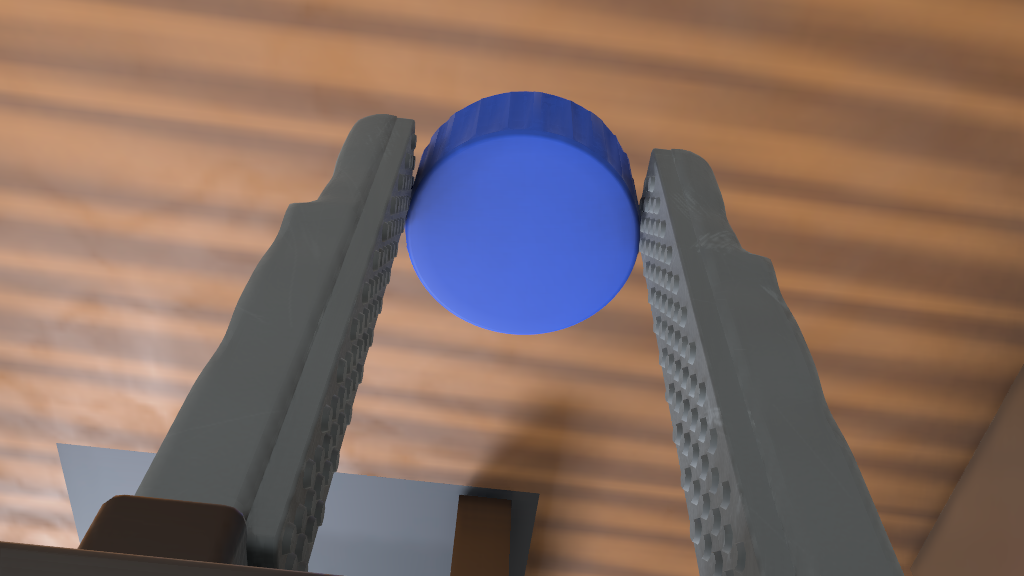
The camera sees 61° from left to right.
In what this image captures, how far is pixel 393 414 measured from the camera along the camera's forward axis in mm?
309

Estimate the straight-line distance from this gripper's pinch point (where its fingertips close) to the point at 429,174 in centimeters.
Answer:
2.1

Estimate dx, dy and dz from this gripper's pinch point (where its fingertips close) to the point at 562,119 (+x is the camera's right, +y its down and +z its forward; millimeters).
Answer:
(6, -9, -7)

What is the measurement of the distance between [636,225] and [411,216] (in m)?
0.04

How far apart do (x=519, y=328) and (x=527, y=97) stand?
0.04 metres

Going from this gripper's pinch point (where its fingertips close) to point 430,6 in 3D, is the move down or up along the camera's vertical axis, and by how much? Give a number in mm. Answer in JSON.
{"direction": "up", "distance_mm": 52}

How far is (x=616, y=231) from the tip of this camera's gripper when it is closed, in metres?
0.02

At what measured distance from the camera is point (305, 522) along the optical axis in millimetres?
87

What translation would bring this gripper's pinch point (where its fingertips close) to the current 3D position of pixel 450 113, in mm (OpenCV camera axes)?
(-21, -27, 79)

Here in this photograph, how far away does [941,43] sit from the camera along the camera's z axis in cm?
23.1

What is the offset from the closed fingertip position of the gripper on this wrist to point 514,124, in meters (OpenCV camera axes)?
(-0.003, -0.007, -0.012)

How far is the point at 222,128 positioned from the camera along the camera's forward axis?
251mm

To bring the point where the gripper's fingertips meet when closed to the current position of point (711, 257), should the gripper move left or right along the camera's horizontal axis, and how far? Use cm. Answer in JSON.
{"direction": "right", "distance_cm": 2.6}

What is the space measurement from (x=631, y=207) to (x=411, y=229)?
4.1cm

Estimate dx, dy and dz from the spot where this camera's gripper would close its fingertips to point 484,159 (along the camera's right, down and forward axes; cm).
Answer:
(-0.8, -0.1, -1.3)

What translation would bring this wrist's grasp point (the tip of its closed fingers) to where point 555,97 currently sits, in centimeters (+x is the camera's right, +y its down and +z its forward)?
(0.5, -1.5, 0.1)

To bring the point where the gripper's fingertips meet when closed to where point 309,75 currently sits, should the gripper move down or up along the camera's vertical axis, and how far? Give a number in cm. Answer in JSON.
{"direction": "up", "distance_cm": 3.7}

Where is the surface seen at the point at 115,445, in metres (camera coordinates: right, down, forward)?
(-0.146, 0.058, 0.321)

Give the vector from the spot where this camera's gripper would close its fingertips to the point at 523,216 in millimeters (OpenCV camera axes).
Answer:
(-1, 9, -7)

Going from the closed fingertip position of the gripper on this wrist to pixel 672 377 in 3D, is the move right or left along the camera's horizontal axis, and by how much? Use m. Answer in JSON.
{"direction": "right", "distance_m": 0.019}
